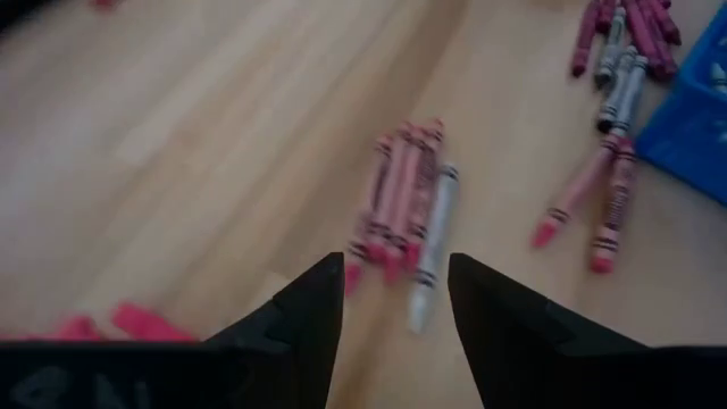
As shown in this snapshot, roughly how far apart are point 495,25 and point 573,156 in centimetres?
12.0

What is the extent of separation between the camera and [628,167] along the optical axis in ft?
0.656

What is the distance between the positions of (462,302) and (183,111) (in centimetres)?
20.3

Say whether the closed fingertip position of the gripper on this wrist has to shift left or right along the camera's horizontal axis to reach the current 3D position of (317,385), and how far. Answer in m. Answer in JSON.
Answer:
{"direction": "left", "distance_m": 0.020}

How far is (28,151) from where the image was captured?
20.4 centimetres

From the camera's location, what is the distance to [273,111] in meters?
0.222

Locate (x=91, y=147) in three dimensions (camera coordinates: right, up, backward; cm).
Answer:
(-15.6, 3.4, -20.7)

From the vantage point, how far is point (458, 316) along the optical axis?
3.82 inches

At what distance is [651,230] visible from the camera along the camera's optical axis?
18.9cm

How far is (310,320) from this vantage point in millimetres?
66

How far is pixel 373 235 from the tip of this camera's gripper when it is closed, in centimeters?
6.9

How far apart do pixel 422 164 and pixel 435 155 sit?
0.013 m

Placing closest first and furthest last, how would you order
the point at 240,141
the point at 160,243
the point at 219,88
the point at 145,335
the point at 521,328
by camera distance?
the point at 521,328 < the point at 145,335 < the point at 160,243 < the point at 240,141 < the point at 219,88

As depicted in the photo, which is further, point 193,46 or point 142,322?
point 193,46

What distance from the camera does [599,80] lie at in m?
0.238

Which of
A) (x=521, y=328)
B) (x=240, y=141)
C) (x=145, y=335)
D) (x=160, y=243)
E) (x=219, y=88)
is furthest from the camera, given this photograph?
(x=219, y=88)

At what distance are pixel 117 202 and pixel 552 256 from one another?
0.731 ft

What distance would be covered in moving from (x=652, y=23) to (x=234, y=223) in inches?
12.53

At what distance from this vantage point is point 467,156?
209mm

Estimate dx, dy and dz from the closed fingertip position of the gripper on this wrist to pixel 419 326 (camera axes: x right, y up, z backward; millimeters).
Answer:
(14, -34, -53)

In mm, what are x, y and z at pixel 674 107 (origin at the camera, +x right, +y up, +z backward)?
(148, 48, -175)

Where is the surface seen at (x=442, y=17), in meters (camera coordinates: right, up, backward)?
(0.056, 0.140, -0.270)

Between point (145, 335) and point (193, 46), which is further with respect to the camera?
point (193, 46)

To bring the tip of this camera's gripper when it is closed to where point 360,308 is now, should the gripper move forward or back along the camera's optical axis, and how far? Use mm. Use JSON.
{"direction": "forward", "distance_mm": 57}

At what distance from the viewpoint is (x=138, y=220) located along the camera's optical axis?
18.5 centimetres

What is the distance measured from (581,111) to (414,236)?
0.466 feet

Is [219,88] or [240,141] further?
[219,88]
